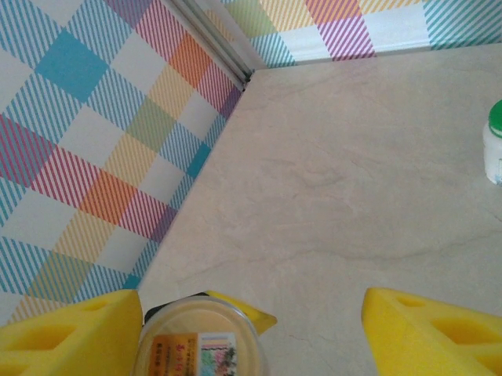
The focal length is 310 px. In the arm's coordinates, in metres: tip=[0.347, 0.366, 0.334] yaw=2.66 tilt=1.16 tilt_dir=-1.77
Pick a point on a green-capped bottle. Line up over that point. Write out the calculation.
Green-capped bottle: pixel (494, 145)
Spot straight below the gripper: (424, 374)
Error right in the picture ≈ 0.129 m
Error up in the picture ≈ 0.176 m
Picture right, in the arm's axes = (cos(yaw), sin(yaw)) = (cos(2.66), sin(2.66)) = (-0.886, 0.463)
Picture up, in the arm's axes = (-sin(yaw), cos(yaw)) = (-0.463, -0.886)
Move = error right * picture right + error up * picture up = 0.129 * (-0.886, 0.463) + 0.176 * (-0.463, -0.886) = (-0.196, -0.096) m
New position = tip + move = (0.347, 0.366) + (-0.196, -0.096) = (0.151, 0.270) m
Length of the move = sqrt((-0.196)^2 + (-0.096)^2) = 0.218 m
Lined up already (within 0.02 m)? 0.218 >= 0.02, so no
